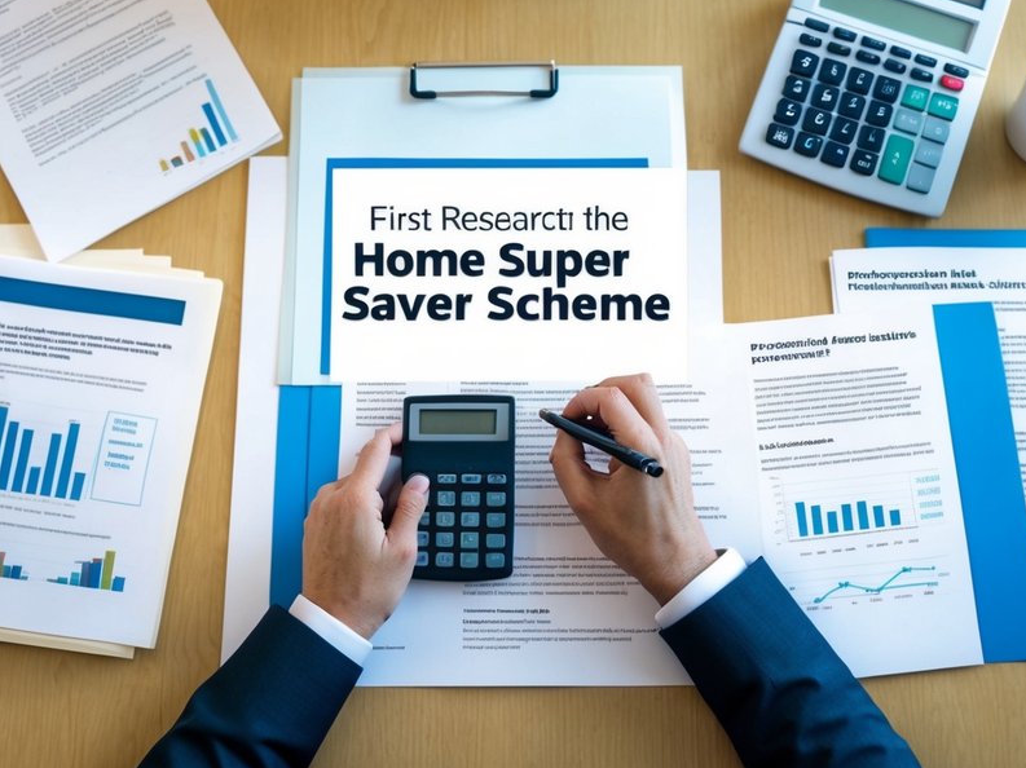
Operator: How far apart are the clipboard at column 450, row 140 and the white calculator at column 876, row 69 in real space, point to point, in centimeters? Return JSON.
Robot: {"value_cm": 30.4}
Operator: i need the depth for the white calculator at column 876, row 69
(Unit: centimeters) Return JSON.
Robot: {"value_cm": 101.5}
